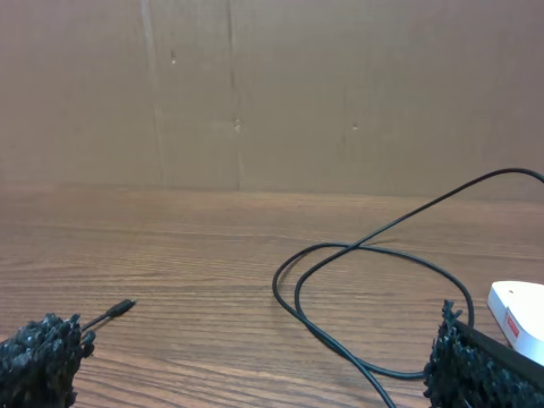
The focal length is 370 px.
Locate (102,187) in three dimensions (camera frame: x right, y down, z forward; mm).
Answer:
(-330, -32, 702)

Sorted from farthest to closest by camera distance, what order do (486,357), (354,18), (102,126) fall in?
(102,126) → (354,18) → (486,357)

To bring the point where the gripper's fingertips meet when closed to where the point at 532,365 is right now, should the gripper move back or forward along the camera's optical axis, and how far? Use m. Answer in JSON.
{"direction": "back", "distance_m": 0.026}

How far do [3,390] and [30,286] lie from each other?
432 mm

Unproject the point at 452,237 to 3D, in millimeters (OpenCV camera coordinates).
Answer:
(239, 44, 495)

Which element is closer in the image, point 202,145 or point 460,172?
point 460,172

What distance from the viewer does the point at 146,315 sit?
1.224 ft

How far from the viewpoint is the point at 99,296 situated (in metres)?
0.404

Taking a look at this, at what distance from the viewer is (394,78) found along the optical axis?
1.813 ft

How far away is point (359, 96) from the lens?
22.46 inches

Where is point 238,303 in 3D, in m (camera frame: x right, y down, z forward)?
(-0.036, 0.105, 0.388)

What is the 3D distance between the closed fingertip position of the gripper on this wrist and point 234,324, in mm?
279

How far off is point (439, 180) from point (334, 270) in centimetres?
28.0

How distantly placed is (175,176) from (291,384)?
18.51 inches

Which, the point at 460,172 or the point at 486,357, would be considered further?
the point at 460,172

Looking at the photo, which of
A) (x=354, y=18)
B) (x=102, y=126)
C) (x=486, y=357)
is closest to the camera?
(x=486, y=357)

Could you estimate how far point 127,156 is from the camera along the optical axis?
0.677m

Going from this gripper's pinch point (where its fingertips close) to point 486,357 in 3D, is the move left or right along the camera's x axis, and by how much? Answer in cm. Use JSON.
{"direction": "right", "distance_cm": 4.7}

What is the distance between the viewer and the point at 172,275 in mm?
433

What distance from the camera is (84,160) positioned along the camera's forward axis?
0.695 metres

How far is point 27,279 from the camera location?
1.425 ft

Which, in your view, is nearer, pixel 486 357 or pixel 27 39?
pixel 486 357

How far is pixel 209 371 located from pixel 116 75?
523 millimetres

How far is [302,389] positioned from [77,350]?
241 mm

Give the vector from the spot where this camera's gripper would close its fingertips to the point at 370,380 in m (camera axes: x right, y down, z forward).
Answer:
(0.080, 0.103, 0.195)

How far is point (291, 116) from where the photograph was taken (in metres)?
0.599

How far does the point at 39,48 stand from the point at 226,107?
1.148 ft
